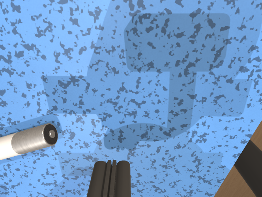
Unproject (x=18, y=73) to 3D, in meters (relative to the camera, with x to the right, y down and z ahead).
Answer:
(-0.065, -0.014, 0.096)

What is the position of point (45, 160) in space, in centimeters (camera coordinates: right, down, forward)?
(-6.3, 4.5, 12.3)

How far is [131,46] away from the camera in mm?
89

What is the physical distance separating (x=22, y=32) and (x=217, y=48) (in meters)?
0.104

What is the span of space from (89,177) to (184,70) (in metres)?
0.105

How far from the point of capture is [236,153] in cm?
11.8

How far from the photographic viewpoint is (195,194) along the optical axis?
0.136 m

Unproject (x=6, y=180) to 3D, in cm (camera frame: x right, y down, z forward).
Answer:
(-9.9, 6.4, 13.2)

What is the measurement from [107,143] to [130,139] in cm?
1.6

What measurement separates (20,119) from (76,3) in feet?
0.264

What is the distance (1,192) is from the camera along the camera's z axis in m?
0.138

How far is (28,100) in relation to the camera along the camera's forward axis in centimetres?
10.3

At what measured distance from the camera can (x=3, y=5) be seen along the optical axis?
82 mm

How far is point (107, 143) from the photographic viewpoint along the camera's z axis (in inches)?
4.56

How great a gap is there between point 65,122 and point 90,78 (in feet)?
0.115

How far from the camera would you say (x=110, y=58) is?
0.092 m

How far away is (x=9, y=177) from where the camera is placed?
13.1 cm
